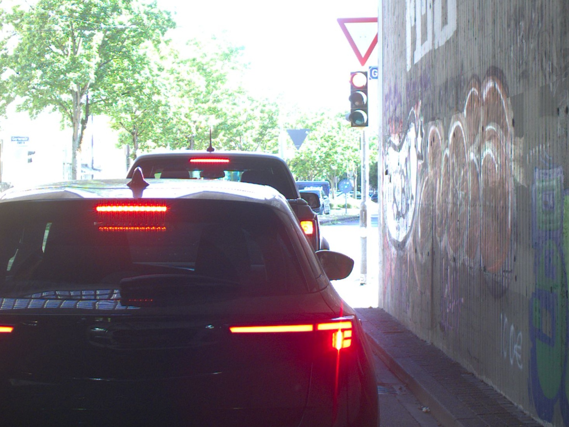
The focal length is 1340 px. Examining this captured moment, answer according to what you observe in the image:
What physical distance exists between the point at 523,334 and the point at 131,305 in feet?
15.6

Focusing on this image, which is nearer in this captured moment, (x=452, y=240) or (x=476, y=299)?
(x=476, y=299)

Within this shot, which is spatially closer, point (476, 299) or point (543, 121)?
point (543, 121)

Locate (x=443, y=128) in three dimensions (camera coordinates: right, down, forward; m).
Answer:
(1.40, -0.75, 11.87)

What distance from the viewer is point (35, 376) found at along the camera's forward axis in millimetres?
4428

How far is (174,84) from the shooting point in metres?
58.1

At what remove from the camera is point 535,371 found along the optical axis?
27.4ft

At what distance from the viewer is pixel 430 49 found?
12.7 m

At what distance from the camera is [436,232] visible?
12331 millimetres

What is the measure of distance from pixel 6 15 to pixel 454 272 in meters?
48.3

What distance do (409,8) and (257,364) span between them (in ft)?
34.4

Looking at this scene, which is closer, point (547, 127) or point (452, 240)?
point (547, 127)

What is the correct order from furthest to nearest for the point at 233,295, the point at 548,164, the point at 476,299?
the point at 476,299 → the point at 548,164 → the point at 233,295

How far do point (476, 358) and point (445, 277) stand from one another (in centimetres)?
159

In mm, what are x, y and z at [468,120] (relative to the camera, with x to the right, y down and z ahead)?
(1462, -733, 10699)

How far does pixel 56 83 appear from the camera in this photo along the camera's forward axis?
5364 cm

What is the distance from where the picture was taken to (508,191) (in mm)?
9212

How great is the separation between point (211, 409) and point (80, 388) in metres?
0.43

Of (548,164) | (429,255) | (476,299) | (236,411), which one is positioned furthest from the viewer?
(429,255)

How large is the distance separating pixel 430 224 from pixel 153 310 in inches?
340

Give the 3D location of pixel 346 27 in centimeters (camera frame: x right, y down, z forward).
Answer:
(90, -266, 1933)

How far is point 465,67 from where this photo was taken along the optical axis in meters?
10.8

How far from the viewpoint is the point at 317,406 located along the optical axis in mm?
4397
